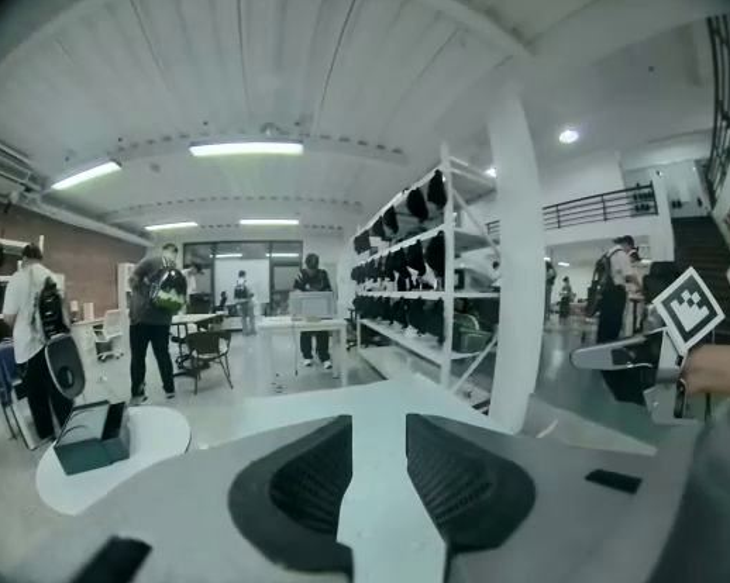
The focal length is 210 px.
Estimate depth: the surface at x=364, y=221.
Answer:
475.3 cm
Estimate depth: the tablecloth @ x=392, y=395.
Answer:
70.5 cm
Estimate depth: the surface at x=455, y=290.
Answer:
141.7 cm
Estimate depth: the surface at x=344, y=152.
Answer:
240.1 cm
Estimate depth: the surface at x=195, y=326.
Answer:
251.9 cm
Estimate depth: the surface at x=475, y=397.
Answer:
142.6 cm
